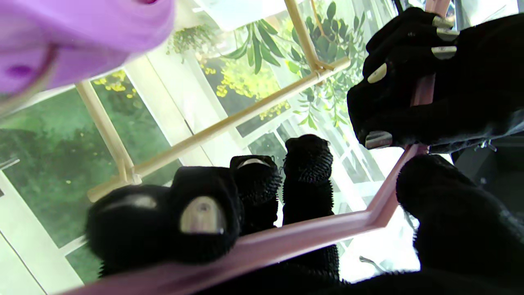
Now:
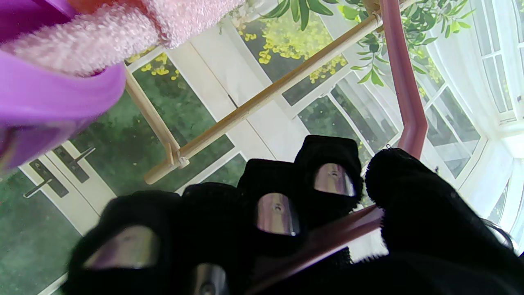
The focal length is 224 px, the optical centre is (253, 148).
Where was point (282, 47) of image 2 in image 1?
[237, 85]
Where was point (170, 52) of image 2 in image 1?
[129, 70]
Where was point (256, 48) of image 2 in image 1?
[214, 82]
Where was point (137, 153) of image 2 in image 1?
[73, 169]
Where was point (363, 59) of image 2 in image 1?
[302, 106]
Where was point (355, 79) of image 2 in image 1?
[295, 121]
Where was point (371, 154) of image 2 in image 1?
hidden
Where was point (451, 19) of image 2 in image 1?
hidden
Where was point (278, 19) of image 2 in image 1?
[236, 61]
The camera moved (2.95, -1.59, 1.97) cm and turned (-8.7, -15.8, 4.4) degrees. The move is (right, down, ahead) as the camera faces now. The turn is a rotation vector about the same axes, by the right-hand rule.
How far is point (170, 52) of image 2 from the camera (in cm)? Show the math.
In image 1: (129, 70)
Lens distortion: small
With the camera's turn undone = (129, 70) rotated by (8.7, 15.8, -4.4) degrees = (189, 48)
Shift in x = 189 − 170 = 19 px
Pixels from centre = 189 − 253 = -64 px
Depth = (focal length × move right − pixels from centre × move ahead) ÷ shift = (224 × 2.95 − (-64) × 1.97) ÷ 19 = (660.8 − (-126.08)) ÷ 19 = 786.88 ÷ 19 = 41.4 cm
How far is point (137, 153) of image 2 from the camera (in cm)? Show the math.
In image 1: (73, 169)
Lens distortion: small
With the camera's turn undone = (73, 169) rotated by (8.7, 15.8, -4.4) degrees = (159, 144)
Shift in x = 159 − 137 = 22 px
Pixels from centre = 159 − 253 = -94 px
Depth = (focal length × move right − pixels from centre × move ahead) ÷ shift = (224 × 2.95 − (-94) × 1.97) ÷ 22 = (660.8 − (-185.18)) ÷ 22 = 845.98 ÷ 22 = 38.5 cm
